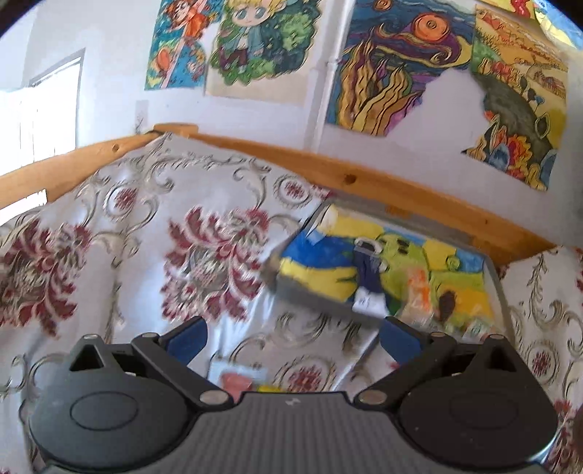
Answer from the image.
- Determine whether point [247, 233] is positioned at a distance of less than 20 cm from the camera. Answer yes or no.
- no
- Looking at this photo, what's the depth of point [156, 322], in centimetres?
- 27.8 cm
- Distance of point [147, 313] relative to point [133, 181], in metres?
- 0.234 m
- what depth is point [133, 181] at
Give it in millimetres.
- 374 mm
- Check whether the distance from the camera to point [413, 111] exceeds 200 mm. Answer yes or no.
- yes
